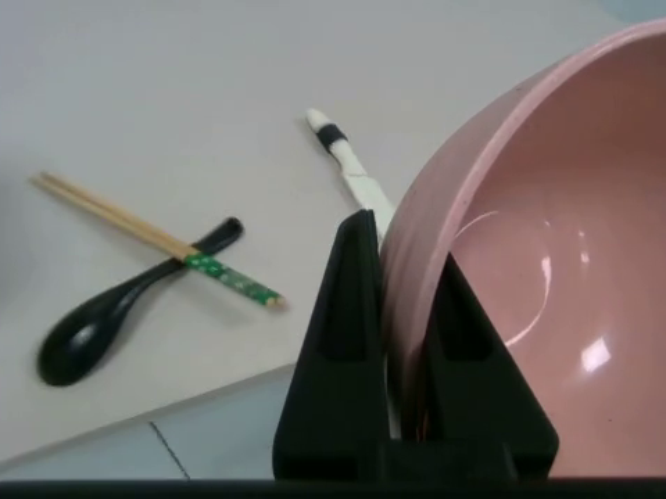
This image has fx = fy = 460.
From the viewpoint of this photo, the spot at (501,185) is 14.3 cm away.
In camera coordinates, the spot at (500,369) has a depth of 7.2 cm.
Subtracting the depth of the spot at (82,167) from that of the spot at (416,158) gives 6.2 cm.
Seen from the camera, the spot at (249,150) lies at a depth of 45.0 cm.
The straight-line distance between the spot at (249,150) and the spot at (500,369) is 41.1 cm.
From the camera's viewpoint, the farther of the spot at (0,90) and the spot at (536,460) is the spot at (0,90).
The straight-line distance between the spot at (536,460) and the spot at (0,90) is 57.9 cm.
